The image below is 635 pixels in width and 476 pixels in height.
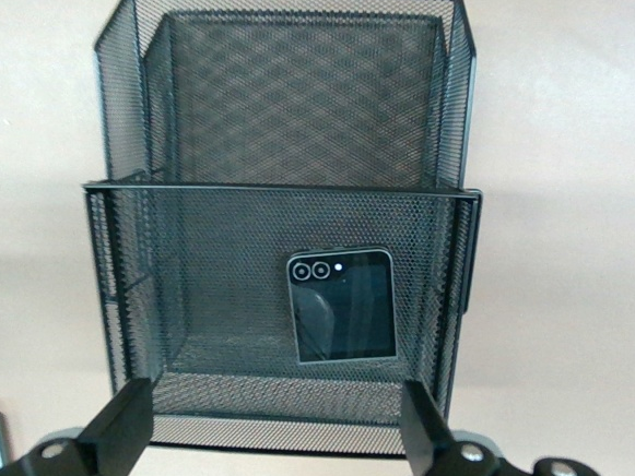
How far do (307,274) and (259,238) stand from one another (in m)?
0.14

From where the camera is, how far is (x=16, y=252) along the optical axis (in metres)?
0.44

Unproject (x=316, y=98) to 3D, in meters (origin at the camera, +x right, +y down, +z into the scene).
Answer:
(-0.001, -0.129, 0.391)

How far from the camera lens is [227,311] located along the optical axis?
1.445ft

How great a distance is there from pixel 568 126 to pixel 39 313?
0.58 m

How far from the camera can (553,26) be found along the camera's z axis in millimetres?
372

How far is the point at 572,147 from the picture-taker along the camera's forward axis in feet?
1.31

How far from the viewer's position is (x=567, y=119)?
39.3cm

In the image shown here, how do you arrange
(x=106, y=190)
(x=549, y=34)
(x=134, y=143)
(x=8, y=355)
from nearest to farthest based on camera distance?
(x=106, y=190) → (x=134, y=143) → (x=549, y=34) → (x=8, y=355)

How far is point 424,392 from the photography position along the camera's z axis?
5.39 inches

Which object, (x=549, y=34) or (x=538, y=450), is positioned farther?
(x=538, y=450)

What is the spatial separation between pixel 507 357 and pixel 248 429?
0.952 feet

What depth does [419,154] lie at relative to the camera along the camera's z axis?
402 mm

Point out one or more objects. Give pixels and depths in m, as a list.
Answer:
- black flip phone (341, 306): 0.292 m

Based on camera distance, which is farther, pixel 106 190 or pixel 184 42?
pixel 184 42

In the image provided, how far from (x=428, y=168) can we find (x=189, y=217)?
0.23 metres

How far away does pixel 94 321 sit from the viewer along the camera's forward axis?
45.9cm

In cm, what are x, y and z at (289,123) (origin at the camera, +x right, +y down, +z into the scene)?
(-2.7, -10.7, 39.7)
